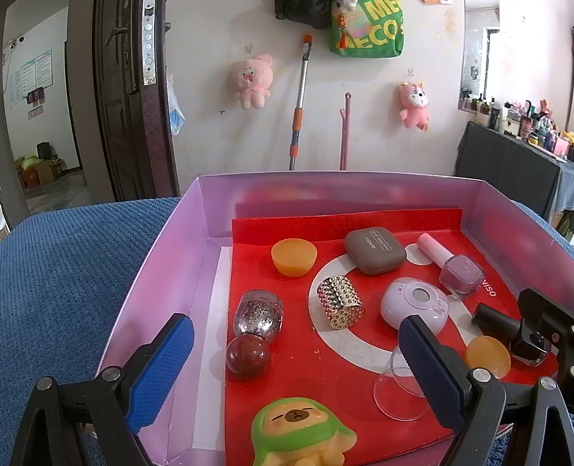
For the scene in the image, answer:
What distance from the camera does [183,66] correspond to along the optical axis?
973 mm

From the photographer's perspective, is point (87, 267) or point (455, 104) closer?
point (87, 267)

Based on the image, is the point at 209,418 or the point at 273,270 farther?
the point at 273,270

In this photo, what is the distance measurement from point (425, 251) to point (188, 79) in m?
1.191

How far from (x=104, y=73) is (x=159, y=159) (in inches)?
21.81

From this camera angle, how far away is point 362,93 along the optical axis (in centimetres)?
109.2

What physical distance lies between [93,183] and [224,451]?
153.4 cm

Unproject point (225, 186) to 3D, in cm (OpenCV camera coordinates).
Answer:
(-5.6, -4.3, 24.1)

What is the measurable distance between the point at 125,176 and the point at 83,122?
0.569 meters

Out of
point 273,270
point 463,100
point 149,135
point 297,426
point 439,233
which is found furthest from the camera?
point 463,100

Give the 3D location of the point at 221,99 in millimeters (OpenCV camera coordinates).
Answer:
(-291, -590, 1073)

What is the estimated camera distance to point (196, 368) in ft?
0.494

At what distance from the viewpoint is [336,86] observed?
1.068m

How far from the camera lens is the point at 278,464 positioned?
0.251 ft

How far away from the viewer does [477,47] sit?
93.6cm

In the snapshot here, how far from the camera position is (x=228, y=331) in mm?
175

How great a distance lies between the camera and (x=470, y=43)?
0.932 metres

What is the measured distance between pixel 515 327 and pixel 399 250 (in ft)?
0.405

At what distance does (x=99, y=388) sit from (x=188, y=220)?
16.2cm

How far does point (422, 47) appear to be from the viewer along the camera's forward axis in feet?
3.162

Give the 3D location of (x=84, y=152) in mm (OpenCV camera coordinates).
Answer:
(-1067, -435, 1081)

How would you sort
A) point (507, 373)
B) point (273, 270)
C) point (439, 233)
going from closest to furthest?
1. point (507, 373)
2. point (273, 270)
3. point (439, 233)

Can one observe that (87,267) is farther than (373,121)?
No
